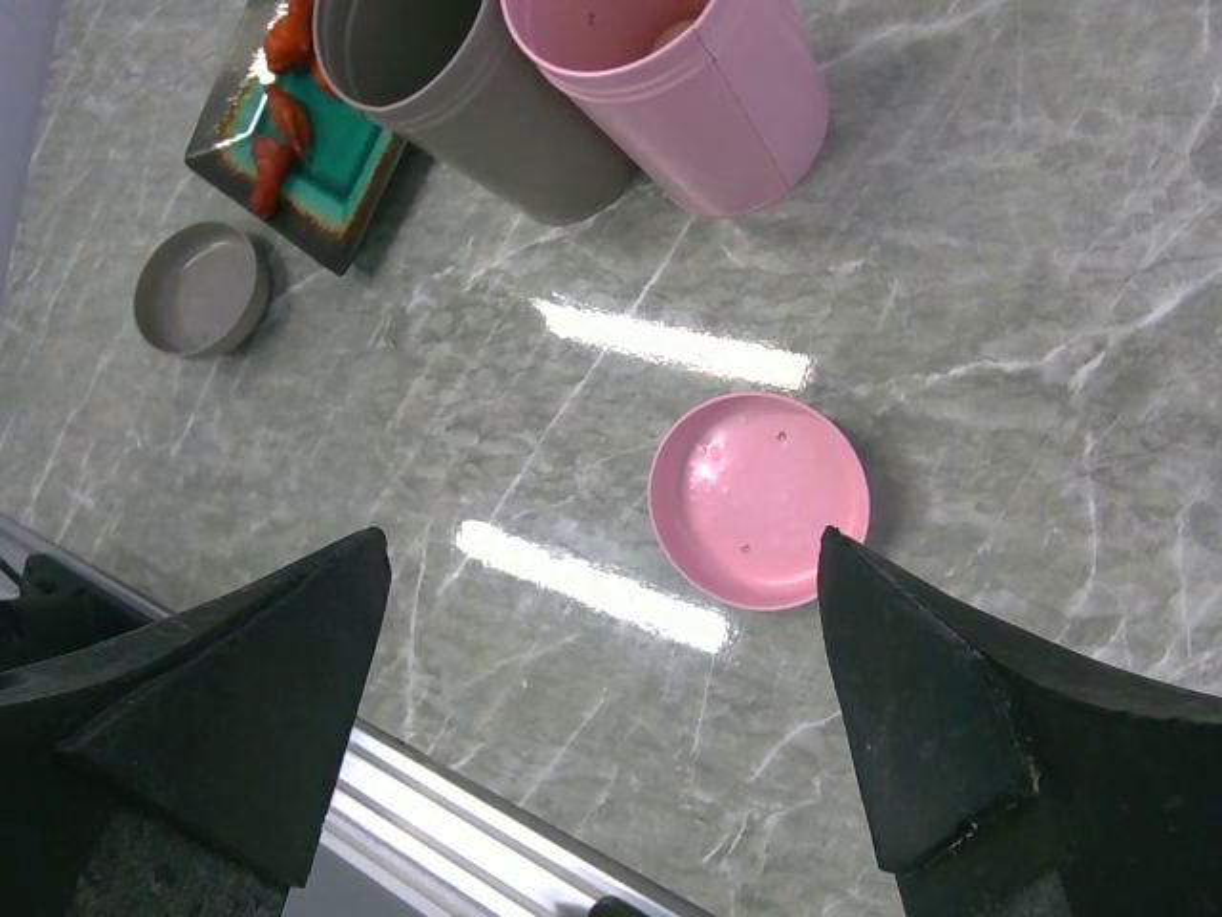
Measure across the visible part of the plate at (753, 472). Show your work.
Physical size: about 10.9 cm
Edges: (689, 578), (824, 416)
Size in pixels = sqrt((824 - 689)^2 + (578 - 416)^2) = 211 px
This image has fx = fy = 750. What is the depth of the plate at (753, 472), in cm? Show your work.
Distance from the camera = focal length * physical size / size in pixels = 750 * 10.9 / 211 = 38.7 cm
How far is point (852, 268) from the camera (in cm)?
39.2
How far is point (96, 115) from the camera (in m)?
0.69
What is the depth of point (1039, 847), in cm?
6.9
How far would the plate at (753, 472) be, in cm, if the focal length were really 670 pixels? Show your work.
Distance from the camera = focal length * physical size / size in pixels = 670 * 10.9 / 211 = 34.6 cm
